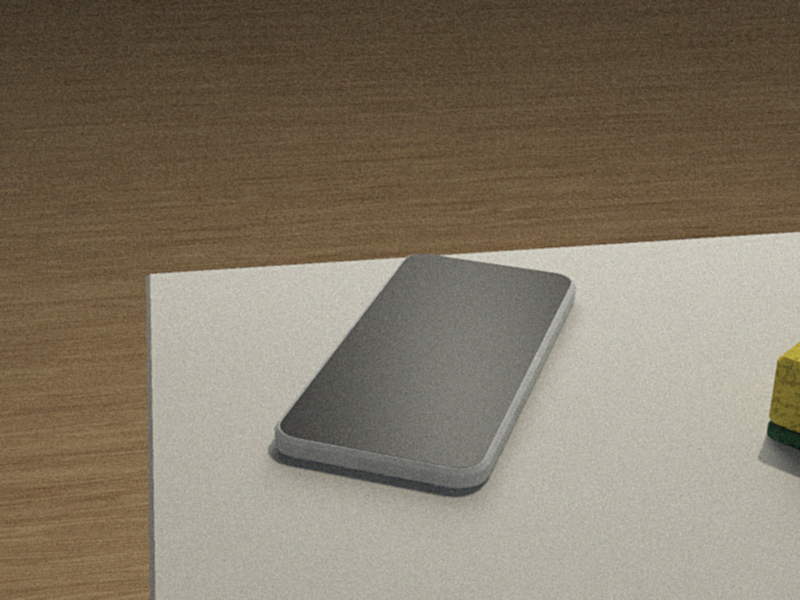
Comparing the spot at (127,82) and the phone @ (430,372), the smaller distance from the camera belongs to the phone @ (430,372).
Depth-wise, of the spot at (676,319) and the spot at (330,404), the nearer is the spot at (330,404).
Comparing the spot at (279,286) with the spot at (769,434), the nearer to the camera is the spot at (769,434).
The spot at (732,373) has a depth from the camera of 0.53 metres.
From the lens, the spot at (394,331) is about 0.54 metres away.
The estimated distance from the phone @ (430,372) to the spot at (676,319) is 0.12 metres.
